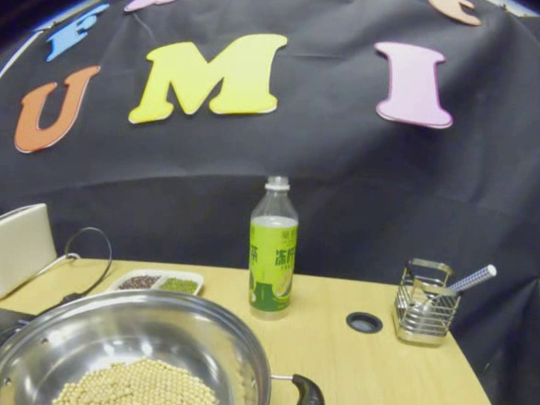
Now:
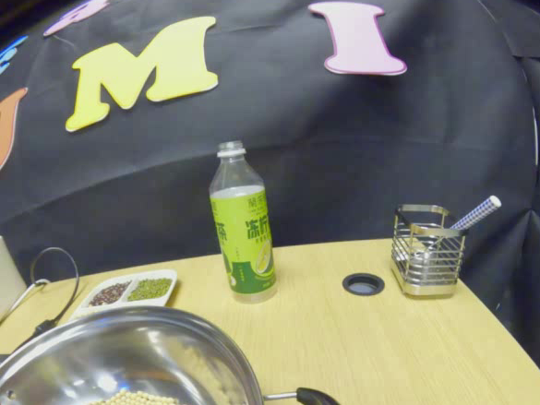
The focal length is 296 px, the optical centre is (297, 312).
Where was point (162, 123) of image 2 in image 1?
[218, 135]
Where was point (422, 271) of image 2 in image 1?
[417, 321]
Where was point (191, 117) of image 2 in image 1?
[245, 135]
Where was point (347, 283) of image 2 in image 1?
[350, 319]
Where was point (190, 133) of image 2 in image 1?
[242, 151]
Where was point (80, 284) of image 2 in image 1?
[111, 267]
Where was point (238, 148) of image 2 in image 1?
[284, 184]
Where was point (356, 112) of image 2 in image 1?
[397, 161]
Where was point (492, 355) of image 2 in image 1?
[460, 401]
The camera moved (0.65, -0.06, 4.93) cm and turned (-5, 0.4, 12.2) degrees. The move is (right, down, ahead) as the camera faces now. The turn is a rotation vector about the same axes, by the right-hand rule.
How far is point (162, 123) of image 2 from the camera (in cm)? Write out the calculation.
Match in image 1: (218, 135)
Lens distortion: too large to triangulate
Depth ≈ 43.1 cm
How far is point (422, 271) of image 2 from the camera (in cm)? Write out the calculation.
Match in image 1: (417, 321)
Lens distortion: too large to triangulate
Depth ≈ 32.6 cm
